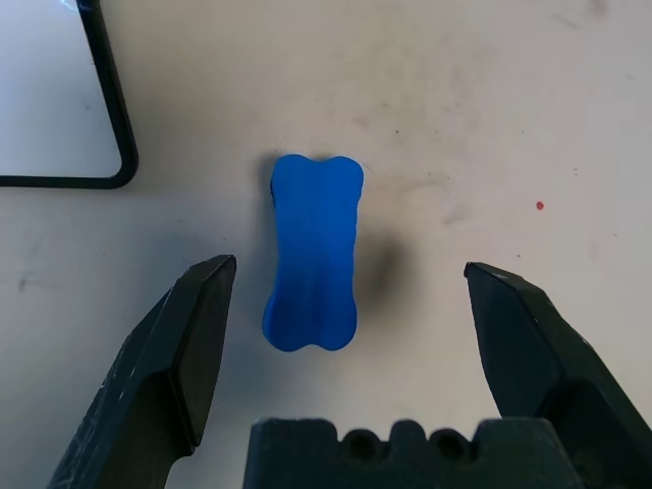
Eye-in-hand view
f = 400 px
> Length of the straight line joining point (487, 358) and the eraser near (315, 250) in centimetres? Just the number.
6.2
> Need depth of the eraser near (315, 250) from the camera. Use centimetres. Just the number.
13.6
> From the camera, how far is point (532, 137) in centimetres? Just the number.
15.0
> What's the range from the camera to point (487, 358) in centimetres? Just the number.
10.8
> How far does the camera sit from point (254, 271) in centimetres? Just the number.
15.2
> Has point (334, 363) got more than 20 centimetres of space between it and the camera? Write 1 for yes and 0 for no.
0
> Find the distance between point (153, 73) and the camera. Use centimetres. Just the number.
15.8
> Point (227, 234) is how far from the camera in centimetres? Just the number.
15.4
